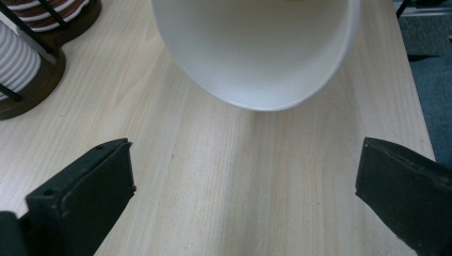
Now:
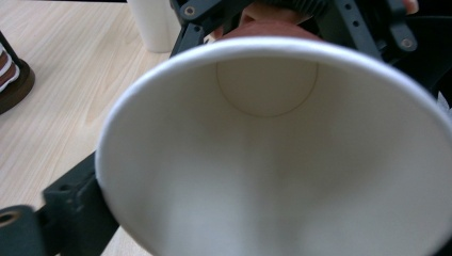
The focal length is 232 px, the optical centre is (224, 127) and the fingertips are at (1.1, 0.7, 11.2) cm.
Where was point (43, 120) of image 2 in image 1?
[111, 38]
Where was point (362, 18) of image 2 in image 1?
out of view
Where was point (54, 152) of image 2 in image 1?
[122, 63]
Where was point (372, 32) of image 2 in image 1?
out of view
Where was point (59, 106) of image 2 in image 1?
[123, 26]
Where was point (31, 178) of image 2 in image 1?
[107, 84]
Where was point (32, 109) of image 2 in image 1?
[102, 30]
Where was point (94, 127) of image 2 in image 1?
[153, 42]
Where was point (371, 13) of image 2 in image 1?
out of view
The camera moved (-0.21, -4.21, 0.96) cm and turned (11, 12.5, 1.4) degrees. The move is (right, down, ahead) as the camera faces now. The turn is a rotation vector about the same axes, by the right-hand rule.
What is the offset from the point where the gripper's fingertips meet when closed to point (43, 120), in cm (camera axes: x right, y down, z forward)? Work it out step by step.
Match in image 1: (111, 38)
Lens distortion: small
Corrected for the turn = (111, 38) rotated by (-11, -12.5, -1.4) degrees = (47, 81)
Disparity in y = 81 - 120 = -39 px
Pixels from centre = 81 - 127 = -46 px
Depth = (focal length · move down - pixels from centre · move ahead) / disparity = (232 · (-4.21) - (-46) · 0.96) / (-39) = (-976.72 - (-44.16)) / (-39) = -932.56 / (-39) = 23.9 cm
Right of the camera ≈ -19.0 cm
Down from the camera ≈ -0.8 cm
Offset = (right, down, depth) - fingertips = (-19.0, -0.8, 23.9) - (1.1, 0.7, 11.2) = (-20.1, -1.5, 12.7) cm
Between the fingers? no
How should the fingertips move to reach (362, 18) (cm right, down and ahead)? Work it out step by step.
Match in image 1: out of view, so can't triangulate
Depth by eye ≈ 11.8 cm
Right of the camera = (x - centre x) · depth / focal length = (362 - 224) · 11.8 / 232 = 7.0 cm
Down from the camera = (y - centre y) · depth / focal length = (18 - 127) · 11.8 / 232 = -5.5 cm
Offset = (right, down, depth) - fingertips = (7.0, -5.5, 11.8) - (1.1, 0.7, 11.2) = (5.9, -6.2, 0.6) cm
Between the fingers? no
